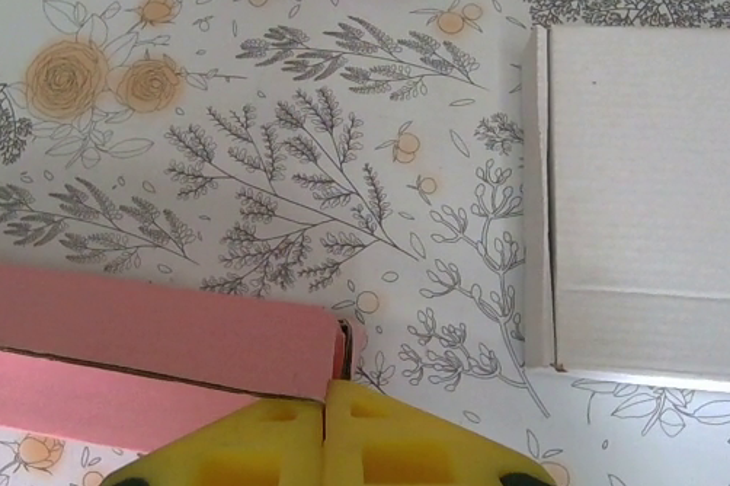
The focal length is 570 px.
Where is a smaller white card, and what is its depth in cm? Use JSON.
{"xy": [660, 198], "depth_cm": 20.0}
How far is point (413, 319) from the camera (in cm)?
22.9
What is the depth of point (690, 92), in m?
0.207
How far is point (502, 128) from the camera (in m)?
0.243
